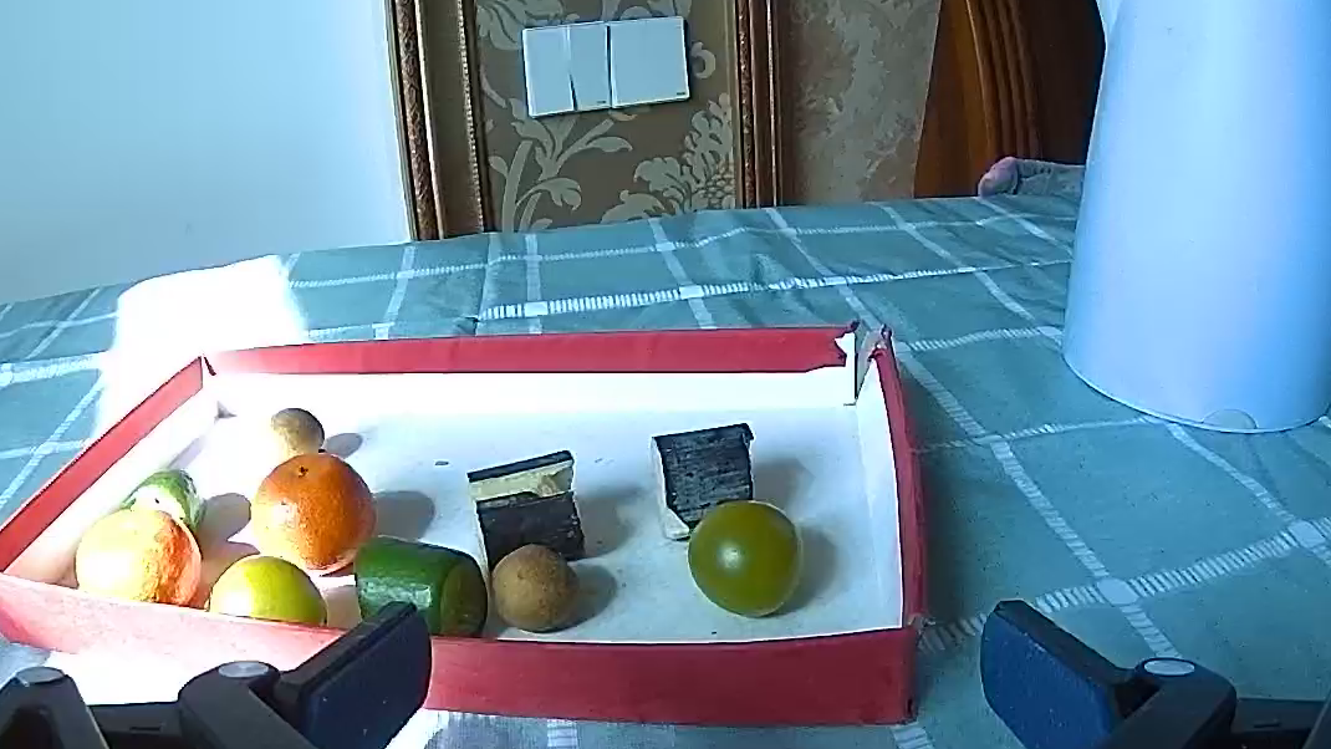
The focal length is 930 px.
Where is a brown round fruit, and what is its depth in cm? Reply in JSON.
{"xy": [534, 587], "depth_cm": 26.6}
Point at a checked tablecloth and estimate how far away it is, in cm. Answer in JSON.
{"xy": [1275, 558], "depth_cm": 28.5}
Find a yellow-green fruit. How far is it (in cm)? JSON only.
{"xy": [265, 591], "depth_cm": 24.6}
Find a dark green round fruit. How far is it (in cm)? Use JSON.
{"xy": [743, 558], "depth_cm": 26.6}
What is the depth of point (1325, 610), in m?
0.257
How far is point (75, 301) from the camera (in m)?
0.603
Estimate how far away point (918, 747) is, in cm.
22.8
